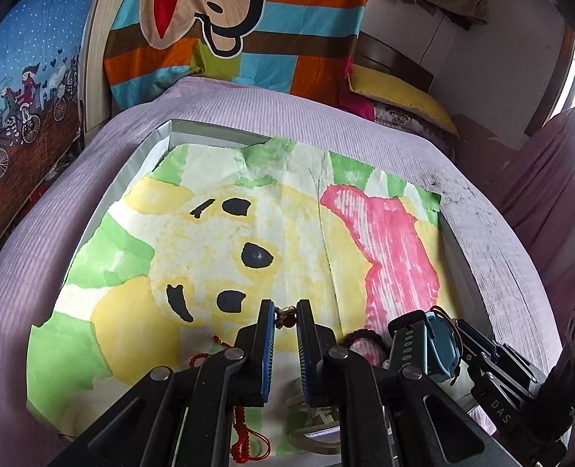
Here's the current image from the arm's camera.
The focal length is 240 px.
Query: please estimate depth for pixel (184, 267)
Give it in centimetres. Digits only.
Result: 14.0
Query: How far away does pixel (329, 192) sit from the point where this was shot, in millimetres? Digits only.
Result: 233
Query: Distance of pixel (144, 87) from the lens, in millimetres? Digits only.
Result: 797
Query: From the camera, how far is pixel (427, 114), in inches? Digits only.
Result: 37.2
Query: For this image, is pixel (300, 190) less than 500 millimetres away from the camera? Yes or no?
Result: yes
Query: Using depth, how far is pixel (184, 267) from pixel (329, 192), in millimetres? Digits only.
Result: 154
